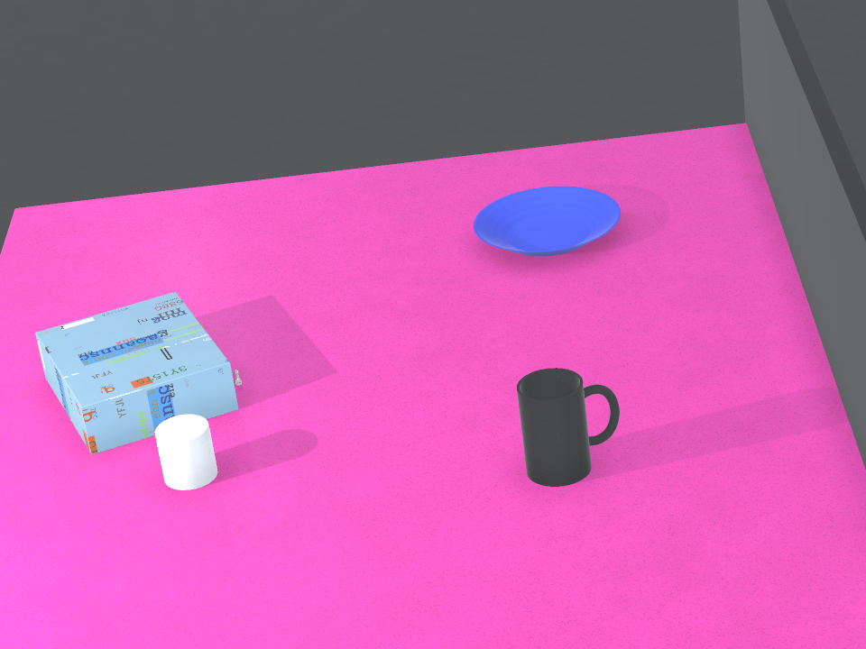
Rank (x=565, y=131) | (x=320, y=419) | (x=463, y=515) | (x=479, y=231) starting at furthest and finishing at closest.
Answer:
(x=565, y=131)
(x=479, y=231)
(x=320, y=419)
(x=463, y=515)

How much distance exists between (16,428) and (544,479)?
0.633 metres

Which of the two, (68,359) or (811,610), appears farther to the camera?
(68,359)

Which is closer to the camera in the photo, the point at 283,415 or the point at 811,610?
the point at 811,610

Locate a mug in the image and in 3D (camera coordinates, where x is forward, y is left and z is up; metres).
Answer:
(559,425), at (2.390, -0.128, -0.103)

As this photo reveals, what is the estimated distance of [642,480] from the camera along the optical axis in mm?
2415

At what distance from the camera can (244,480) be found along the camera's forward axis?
2.508 metres

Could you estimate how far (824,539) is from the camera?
2285mm

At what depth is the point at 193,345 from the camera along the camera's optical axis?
2.657 m

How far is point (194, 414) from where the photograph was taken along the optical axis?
8.602 feet

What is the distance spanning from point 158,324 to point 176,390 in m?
0.137

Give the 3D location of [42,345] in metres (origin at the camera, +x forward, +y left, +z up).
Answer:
(2.705, 0.447, -0.024)

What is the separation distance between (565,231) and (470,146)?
2.406 meters

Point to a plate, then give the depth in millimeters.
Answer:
(547, 220), 2962 millimeters

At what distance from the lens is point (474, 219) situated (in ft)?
9.652

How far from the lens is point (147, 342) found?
267.6cm

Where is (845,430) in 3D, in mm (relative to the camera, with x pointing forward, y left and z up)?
(2454, -429, -110)

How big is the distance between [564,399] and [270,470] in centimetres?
34.6

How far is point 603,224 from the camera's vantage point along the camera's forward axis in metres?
2.915
